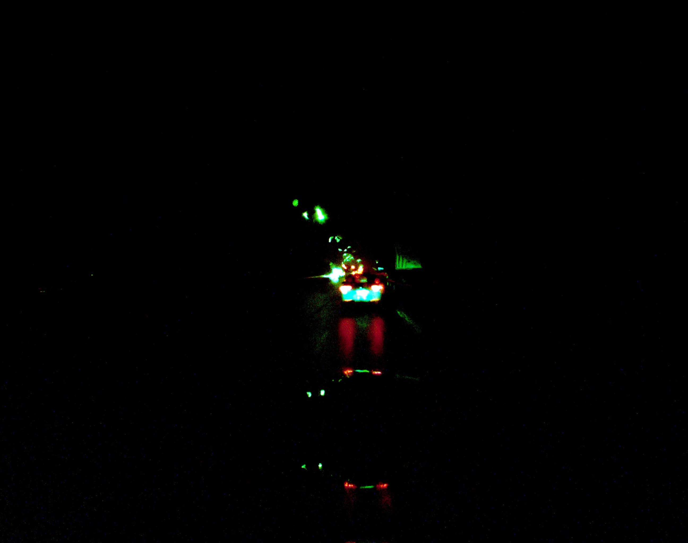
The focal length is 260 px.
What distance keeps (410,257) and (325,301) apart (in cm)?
1030

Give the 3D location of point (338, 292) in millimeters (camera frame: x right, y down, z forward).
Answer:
(-390, 851, 9990)

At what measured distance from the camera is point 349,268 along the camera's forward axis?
61.9 metres

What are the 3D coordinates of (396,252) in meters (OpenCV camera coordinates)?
(3.96, -1.41, 21.36)

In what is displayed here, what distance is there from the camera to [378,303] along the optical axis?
32.4 feet

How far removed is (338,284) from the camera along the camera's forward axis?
1008 centimetres

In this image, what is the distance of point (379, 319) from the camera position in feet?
27.1

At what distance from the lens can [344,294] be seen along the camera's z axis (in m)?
9.96

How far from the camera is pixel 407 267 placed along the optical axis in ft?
69.8

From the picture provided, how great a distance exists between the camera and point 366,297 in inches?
388

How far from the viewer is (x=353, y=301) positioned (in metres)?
9.81

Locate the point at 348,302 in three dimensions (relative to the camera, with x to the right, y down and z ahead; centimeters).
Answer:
(-2, 121, 987)

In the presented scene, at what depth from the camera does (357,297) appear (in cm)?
986

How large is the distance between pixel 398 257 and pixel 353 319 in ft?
41.1
